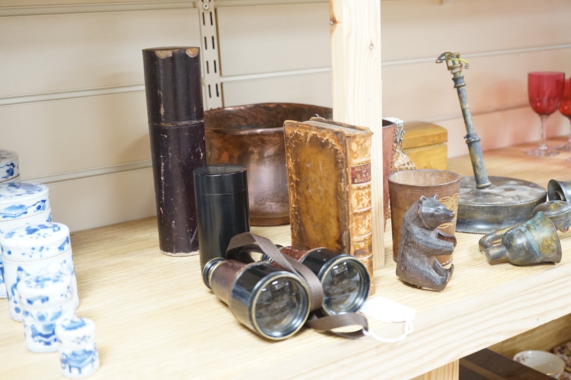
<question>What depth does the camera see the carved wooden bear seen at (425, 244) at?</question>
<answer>82.5 centimetres.</answer>
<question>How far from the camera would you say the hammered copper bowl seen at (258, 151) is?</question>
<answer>98.8 centimetres.</answer>
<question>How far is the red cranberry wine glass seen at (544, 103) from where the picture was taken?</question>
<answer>125.6 centimetres.</answer>
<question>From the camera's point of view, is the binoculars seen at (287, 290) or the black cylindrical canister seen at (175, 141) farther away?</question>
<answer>The black cylindrical canister.</answer>
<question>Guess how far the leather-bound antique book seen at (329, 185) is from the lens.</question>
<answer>82.5 centimetres.</answer>
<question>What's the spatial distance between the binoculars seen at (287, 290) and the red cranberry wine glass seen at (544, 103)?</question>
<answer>65.6 centimetres.</answer>
